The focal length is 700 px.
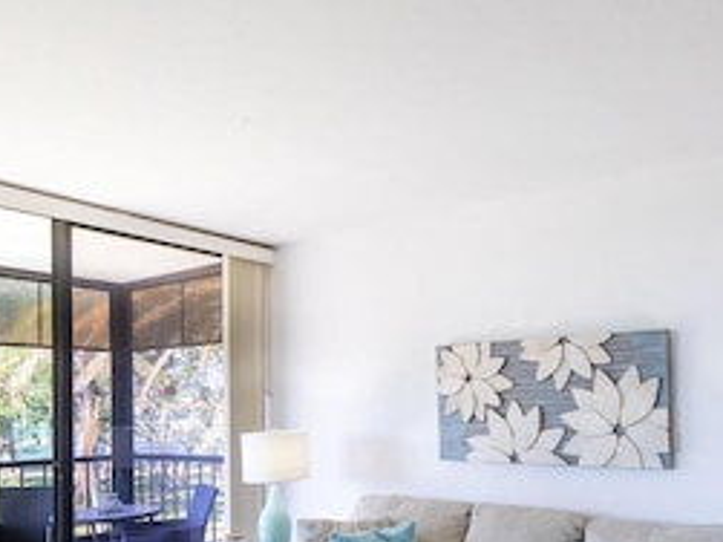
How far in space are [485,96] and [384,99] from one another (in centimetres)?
34

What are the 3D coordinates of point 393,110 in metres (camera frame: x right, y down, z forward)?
(0.13, -0.53, 2.60)

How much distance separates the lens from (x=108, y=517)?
3798 mm

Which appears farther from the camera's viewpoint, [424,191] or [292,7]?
[424,191]

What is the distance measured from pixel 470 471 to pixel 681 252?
1444mm

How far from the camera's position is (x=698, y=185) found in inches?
115

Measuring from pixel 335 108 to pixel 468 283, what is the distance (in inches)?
53.3

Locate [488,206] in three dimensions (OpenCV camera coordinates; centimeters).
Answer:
(66, -30, 360)

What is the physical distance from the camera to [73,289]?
149 inches

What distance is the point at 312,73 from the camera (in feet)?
7.73

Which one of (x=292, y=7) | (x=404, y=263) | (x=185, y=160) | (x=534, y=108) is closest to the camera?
(x=292, y=7)

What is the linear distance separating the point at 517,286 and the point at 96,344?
89.7 inches

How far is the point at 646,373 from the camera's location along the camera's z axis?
9.38 ft

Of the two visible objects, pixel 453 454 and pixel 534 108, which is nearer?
pixel 534 108

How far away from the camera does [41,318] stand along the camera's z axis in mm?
4364

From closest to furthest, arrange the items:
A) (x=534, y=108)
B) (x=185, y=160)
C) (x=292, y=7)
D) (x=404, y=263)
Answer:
(x=292, y=7) → (x=534, y=108) → (x=185, y=160) → (x=404, y=263)

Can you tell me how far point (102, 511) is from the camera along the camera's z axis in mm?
3772

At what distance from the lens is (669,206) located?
9.77 ft

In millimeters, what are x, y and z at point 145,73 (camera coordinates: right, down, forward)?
(-638, -568, 2383)

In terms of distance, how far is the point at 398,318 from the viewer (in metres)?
3.89

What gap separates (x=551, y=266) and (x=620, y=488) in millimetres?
1088

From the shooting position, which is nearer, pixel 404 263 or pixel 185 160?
pixel 185 160

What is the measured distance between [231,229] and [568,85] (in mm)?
2355
